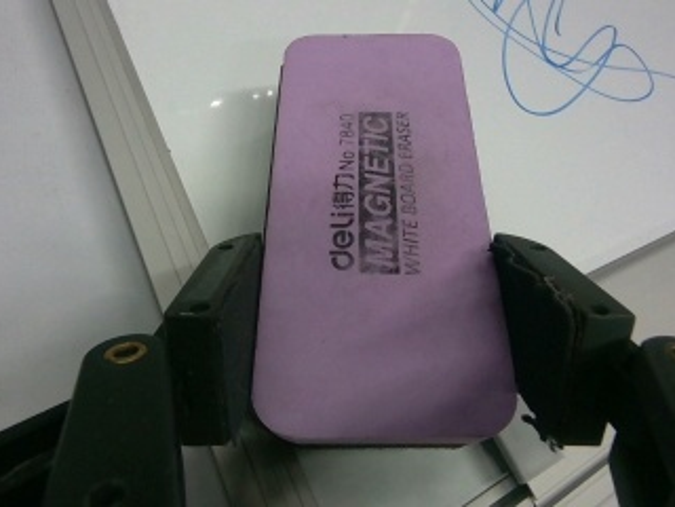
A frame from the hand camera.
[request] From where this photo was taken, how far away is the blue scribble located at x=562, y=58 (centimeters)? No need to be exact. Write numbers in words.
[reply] Twenty-two centimetres
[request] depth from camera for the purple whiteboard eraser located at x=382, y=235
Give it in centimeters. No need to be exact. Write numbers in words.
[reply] Nine centimetres
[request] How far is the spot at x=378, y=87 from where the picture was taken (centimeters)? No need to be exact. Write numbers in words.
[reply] Eleven centimetres
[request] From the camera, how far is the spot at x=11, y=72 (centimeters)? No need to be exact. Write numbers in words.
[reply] Fifteen centimetres
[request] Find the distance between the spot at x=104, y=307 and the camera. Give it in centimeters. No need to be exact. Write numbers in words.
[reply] Twelve centimetres
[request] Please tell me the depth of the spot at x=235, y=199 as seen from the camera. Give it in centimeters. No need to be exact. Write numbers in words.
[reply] Fourteen centimetres
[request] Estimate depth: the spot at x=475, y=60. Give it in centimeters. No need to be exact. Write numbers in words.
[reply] Twenty centimetres
